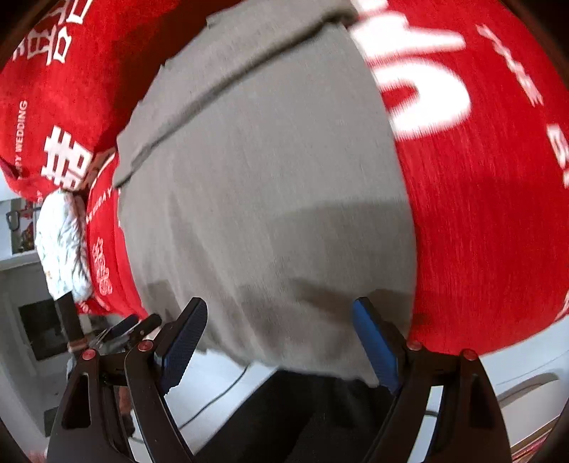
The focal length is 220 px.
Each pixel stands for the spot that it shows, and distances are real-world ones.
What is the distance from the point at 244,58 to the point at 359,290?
0.229 meters

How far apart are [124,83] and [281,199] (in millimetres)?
458

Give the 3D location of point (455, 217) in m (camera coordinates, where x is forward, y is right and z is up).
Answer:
(0.096, 0.101, 0.014)

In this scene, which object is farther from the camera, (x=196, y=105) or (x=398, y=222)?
(x=196, y=105)

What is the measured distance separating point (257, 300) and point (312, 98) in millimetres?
162

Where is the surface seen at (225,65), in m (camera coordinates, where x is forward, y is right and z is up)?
(0.177, -0.059, 0.191)

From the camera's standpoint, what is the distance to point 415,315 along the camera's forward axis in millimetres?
120

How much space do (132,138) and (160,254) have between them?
0.886ft

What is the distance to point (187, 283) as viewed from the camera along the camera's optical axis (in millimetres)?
229

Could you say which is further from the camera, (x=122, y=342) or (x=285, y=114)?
(x=122, y=342)

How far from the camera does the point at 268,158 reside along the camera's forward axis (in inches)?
5.94

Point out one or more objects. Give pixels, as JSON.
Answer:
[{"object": "red cloth", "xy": [490, 213]}]

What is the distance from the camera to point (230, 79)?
16.7cm

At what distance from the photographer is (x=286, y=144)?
0.143 metres

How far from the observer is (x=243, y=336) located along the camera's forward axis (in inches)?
8.11

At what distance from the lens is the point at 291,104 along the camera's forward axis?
0.138 m

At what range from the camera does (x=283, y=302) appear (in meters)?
0.167

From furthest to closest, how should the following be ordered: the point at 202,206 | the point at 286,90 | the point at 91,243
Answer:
the point at 91,243 > the point at 202,206 > the point at 286,90
